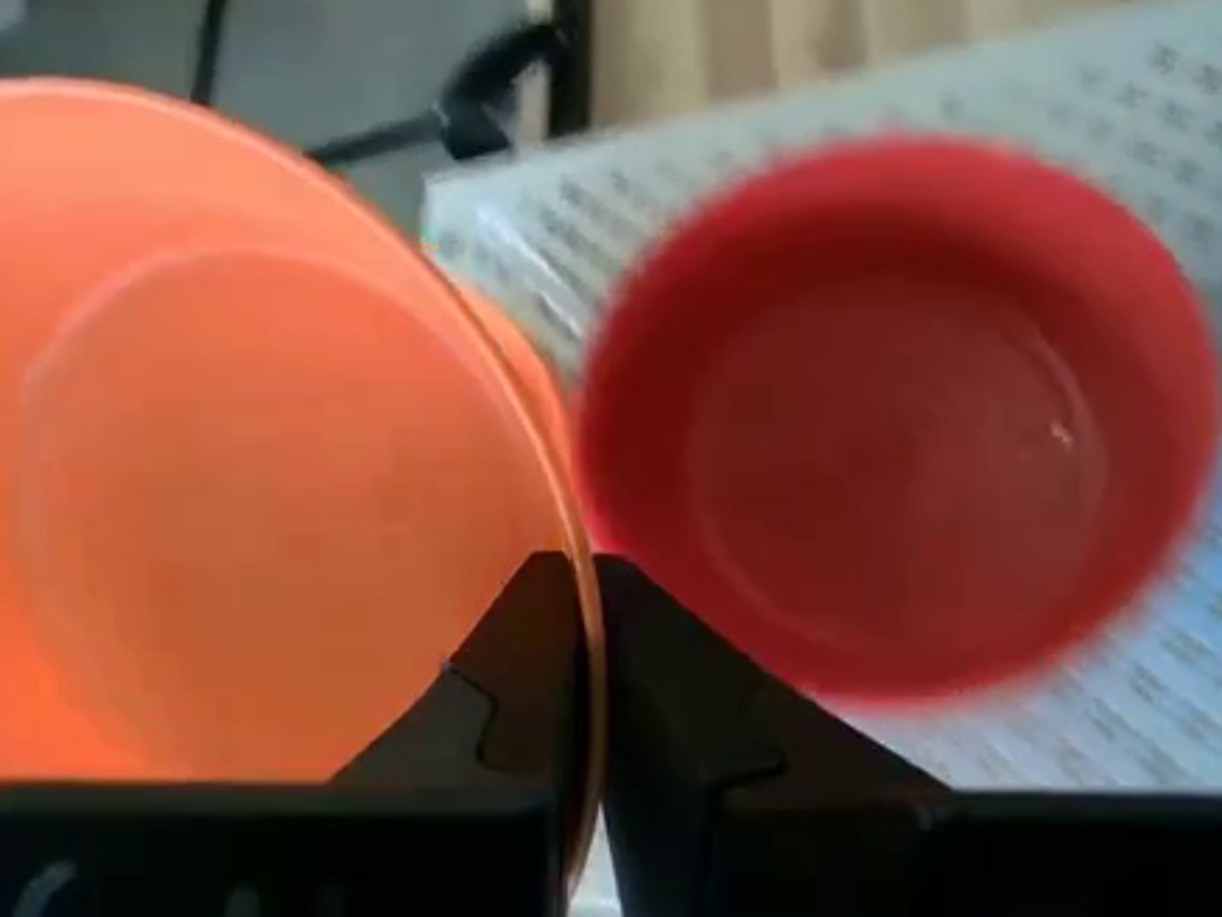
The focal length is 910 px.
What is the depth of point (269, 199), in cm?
11.6
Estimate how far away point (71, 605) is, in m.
0.153
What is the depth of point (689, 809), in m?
0.066
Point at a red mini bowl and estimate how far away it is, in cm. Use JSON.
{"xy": [904, 409], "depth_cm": 22.1}
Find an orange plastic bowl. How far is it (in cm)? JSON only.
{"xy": [107, 471], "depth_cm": 14.6}
